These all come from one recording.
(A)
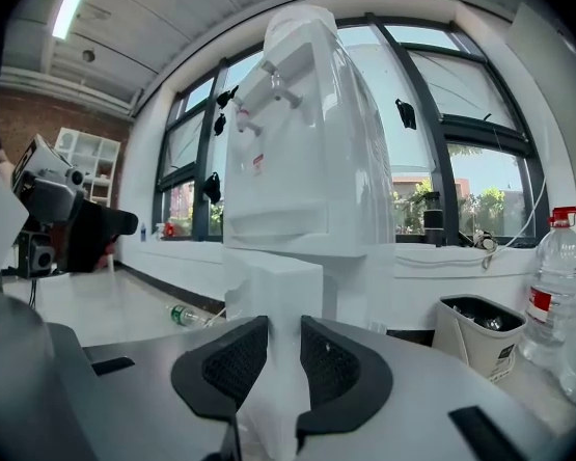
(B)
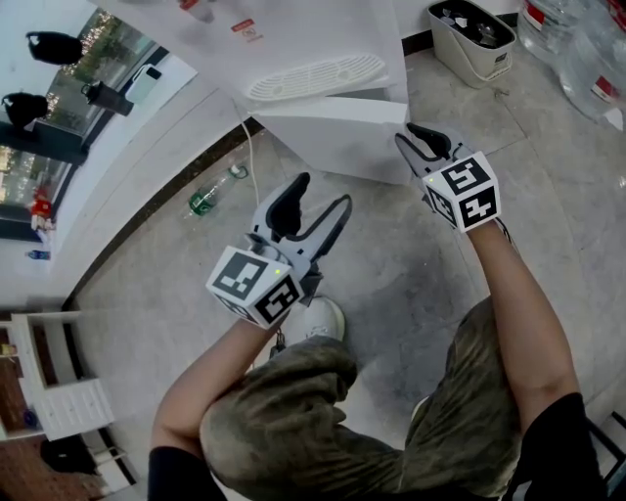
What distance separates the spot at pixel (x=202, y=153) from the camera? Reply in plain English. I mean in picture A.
The spot at pixel (x=202, y=153) sits about 48.2 inches away.
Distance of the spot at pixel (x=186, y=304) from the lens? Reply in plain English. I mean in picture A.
Somewhere near 31.8 inches.
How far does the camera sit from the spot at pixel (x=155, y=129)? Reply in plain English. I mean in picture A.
Around 58.5 inches.
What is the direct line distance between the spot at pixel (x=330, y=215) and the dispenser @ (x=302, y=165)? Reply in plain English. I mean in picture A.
I'd say 4.1 inches.
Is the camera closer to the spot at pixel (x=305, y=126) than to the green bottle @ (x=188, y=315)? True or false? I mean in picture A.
true
